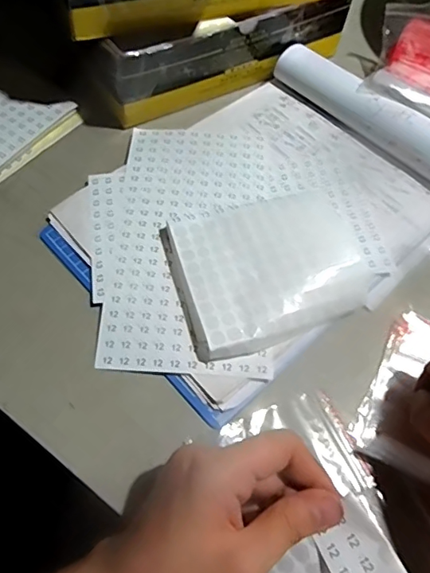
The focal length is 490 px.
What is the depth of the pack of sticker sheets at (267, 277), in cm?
36.8
